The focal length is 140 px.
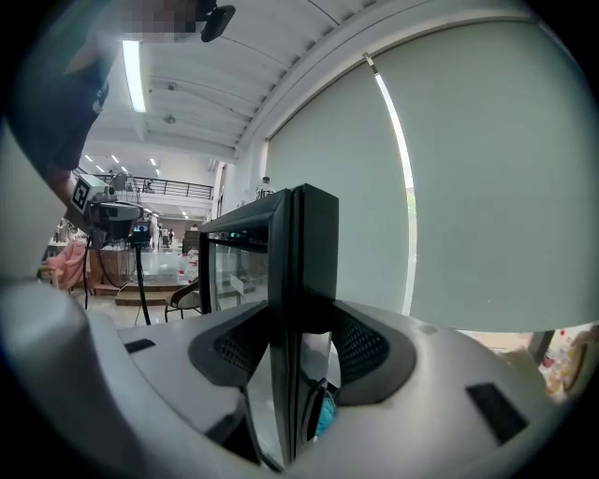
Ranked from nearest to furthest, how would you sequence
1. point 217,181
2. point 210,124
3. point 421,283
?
point 421,283, point 210,124, point 217,181

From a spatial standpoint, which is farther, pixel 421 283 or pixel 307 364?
pixel 421 283

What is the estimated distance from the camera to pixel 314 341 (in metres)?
0.087

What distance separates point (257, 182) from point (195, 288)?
156.1cm

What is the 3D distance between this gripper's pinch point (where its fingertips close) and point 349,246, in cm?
85.8

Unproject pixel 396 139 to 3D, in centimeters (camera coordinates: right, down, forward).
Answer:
(54.7, -55.0, 64.4)

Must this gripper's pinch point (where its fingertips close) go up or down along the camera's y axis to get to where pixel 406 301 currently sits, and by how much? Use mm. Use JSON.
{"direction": "down", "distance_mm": 299}

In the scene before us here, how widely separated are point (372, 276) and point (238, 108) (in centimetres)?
267.4

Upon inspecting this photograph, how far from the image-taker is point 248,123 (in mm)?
1972

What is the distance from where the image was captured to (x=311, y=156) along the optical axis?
1.223m

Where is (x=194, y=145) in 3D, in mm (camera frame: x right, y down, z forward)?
(-2131, -1753, 2115)

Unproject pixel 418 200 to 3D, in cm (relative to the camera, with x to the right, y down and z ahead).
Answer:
(58.0, -16.8, 58.0)

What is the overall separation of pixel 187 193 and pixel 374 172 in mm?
7288

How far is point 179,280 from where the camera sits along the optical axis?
189.5cm

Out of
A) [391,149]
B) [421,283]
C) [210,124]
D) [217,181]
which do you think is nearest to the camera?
[421,283]

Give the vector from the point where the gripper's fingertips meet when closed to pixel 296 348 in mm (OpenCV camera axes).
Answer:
(3, 23, -27)

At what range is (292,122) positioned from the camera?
1.502m

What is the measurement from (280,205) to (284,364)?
111mm

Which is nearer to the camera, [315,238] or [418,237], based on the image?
[315,238]

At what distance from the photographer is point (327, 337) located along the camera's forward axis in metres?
0.093

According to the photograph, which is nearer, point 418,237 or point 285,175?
point 418,237

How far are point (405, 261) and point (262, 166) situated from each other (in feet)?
6.952

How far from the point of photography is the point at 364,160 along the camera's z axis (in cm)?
81.6

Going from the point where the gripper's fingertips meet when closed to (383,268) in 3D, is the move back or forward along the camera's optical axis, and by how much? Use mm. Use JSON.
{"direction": "forward", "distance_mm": 613}

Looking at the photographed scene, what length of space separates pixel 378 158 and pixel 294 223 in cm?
93.0

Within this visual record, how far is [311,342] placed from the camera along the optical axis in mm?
85

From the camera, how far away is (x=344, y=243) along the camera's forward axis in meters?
0.931
